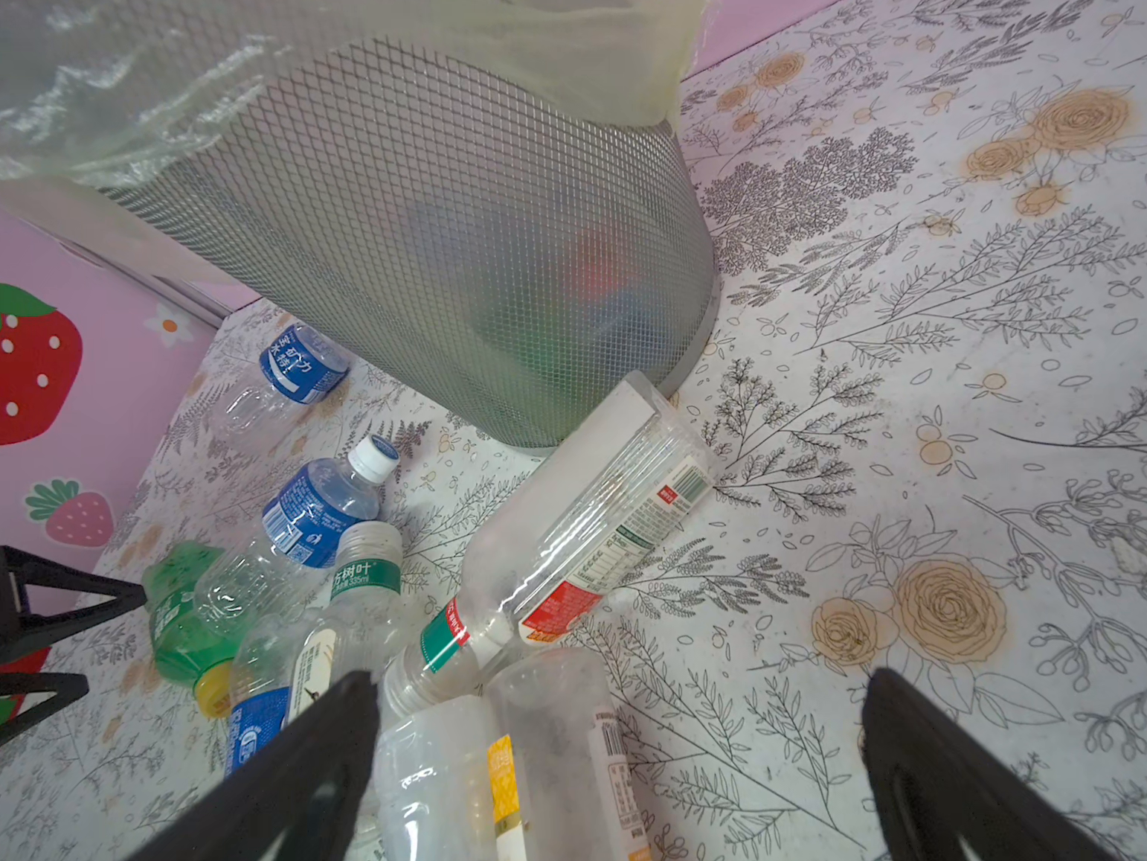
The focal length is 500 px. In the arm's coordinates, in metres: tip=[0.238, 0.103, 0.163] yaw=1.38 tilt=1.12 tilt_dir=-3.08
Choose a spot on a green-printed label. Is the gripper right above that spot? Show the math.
Green-printed label: pixel (368, 571)
Where the gripper would land: (782, 741)
Offset right in the image ≈ -0.237 m
Offset up in the image ≈ 0.093 m
Image right, in the arm's axes = (cos(yaw), sin(yaw)) = (cos(1.38), sin(1.38)) = (0.190, 0.982)
Image up, in the arm's axes = (-sin(yaw), cos(yaw)) = (-0.982, 0.190)
Move = offset right × image right + offset up × image up = -0.237 × (0.190, 0.982) + 0.093 × (-0.982, 0.190) = (-0.136, -0.215) m
Goal = tip + move = (0.238, 0.103) + (-0.136, -0.215) = (0.102, -0.112) m
Length of the move = √((-0.136)² + (-0.215)²) = 0.254 m
Lined up (within 0.02 m)? 0.254 ≥ 0.02, so no
